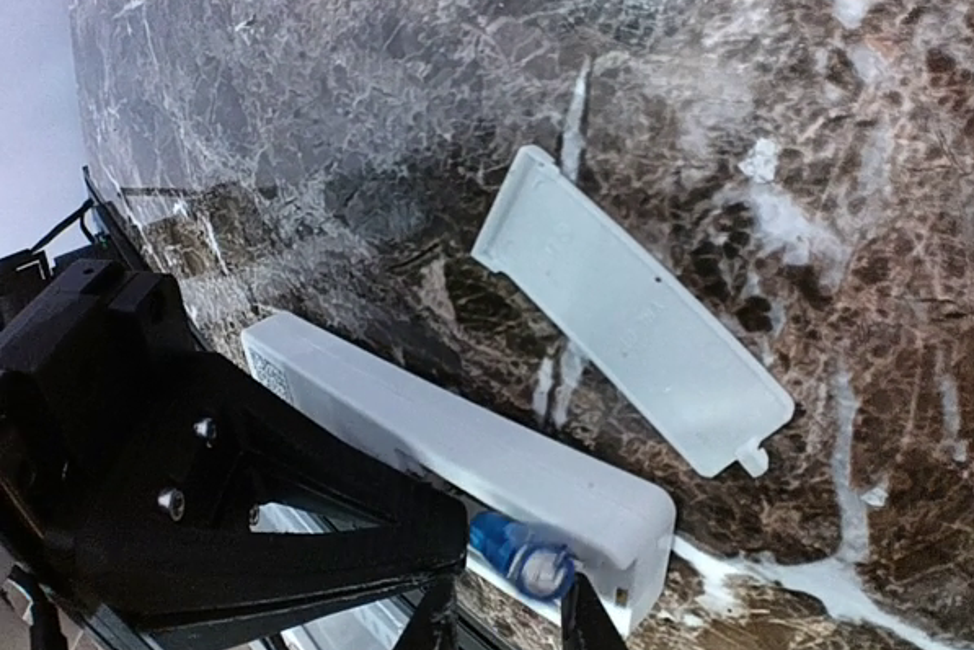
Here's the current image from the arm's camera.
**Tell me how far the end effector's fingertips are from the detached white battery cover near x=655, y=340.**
My estimate: 2.1 inches.

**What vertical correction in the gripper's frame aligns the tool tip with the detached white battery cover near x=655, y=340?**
Move 1.7 inches up.

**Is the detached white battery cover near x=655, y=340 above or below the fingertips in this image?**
In the image, the detached white battery cover near x=655, y=340 is above the fingertips.

